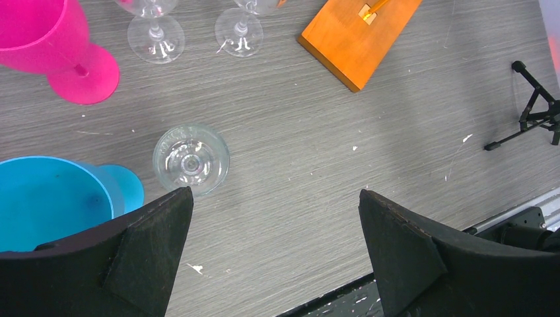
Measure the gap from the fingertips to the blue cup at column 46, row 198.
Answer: I estimate 21.1 cm.
